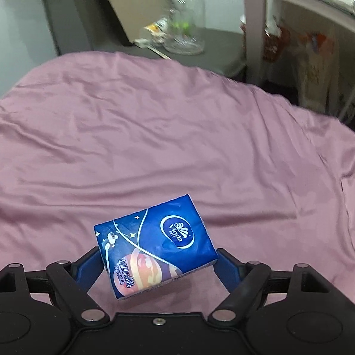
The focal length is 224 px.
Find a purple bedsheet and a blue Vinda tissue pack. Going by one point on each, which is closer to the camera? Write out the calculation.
Purple bedsheet: pixel (153, 134), depth ≈ 29.5 cm
Blue Vinda tissue pack: pixel (153, 244), depth ≈ 12.2 cm
Comparison: 12.2 < 29.5
Answer: blue Vinda tissue pack
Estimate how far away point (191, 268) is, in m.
0.117
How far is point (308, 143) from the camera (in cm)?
27.2
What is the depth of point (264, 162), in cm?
25.5
